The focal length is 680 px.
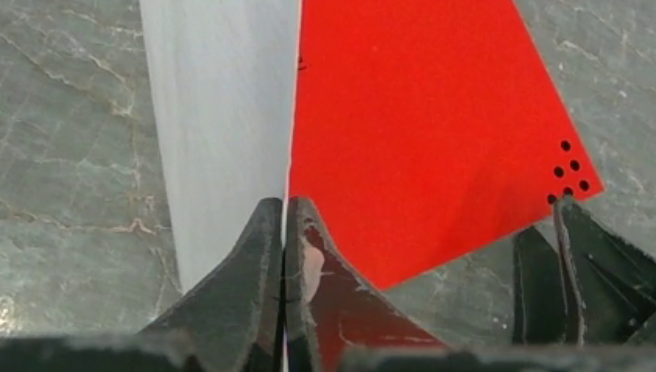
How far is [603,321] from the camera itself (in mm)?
376

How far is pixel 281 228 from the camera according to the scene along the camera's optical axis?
4.87 inches

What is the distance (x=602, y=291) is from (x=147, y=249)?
253mm

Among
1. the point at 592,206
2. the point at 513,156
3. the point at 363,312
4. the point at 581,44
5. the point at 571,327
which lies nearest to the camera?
the point at 363,312

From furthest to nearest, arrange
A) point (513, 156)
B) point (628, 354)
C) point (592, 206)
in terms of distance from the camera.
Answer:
1. point (592, 206)
2. point (513, 156)
3. point (628, 354)

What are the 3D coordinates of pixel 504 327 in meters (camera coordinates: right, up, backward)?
(0.112, -0.090, -0.444)

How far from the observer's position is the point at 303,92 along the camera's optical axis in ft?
1.390

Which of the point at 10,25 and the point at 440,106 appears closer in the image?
the point at 10,25

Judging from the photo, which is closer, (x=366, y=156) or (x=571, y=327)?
(x=571, y=327)

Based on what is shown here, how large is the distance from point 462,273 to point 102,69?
0.258 meters

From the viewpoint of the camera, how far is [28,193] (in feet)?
1.172

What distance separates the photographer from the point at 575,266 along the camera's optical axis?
385 mm

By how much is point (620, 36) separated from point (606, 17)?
0.019 m

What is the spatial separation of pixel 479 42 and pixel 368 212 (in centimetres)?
15.2

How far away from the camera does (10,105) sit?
36.4cm

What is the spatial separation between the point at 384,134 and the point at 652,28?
0.290 metres

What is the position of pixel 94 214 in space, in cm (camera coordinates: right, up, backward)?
(-12.9, -1.5, -36.7)

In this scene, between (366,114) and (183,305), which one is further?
(366,114)

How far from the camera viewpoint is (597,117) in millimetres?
521

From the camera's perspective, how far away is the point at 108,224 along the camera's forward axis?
0.369m

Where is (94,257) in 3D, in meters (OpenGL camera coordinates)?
(-0.127, -0.038, -0.362)

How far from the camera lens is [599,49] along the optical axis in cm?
54.0

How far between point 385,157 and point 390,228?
45 mm
